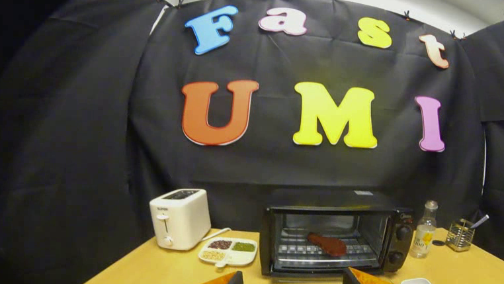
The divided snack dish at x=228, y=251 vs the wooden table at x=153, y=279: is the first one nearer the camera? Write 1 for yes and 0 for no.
0
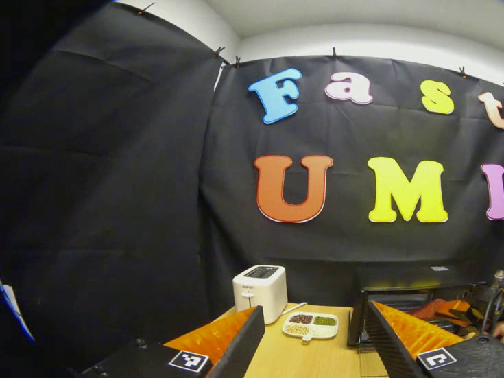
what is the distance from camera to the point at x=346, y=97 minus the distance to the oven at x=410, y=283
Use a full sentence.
The depth offset of the point at x=346, y=97 relative to the oven at x=410, y=283 is 52.3 cm.
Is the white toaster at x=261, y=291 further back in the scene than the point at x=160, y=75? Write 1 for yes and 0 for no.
0
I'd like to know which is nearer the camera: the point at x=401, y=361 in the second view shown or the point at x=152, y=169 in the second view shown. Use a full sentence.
Between the point at x=152, y=169 in the second view shown and the point at x=401, y=361 in the second view shown, the nearer to the camera turns out to be the point at x=401, y=361 in the second view shown.
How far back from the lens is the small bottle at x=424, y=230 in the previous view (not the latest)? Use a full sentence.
The distance from the camera to the small bottle at x=424, y=230 in the previous view (not the latest) is 36.0 cm.
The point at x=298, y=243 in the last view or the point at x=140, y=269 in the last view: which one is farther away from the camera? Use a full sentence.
Of the point at x=298, y=243 in the last view and the point at x=140, y=269 in the last view, the one with the larger depth is the point at x=298, y=243 in the last view.
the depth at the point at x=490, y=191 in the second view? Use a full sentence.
The distance from the camera to the point at x=490, y=191 in the second view is 48.9 cm.
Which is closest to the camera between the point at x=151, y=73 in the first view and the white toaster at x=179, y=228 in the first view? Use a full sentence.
Depth-wise, of the point at x=151, y=73 in the first view and the white toaster at x=179, y=228 in the first view, the nearer is the white toaster at x=179, y=228 in the first view.
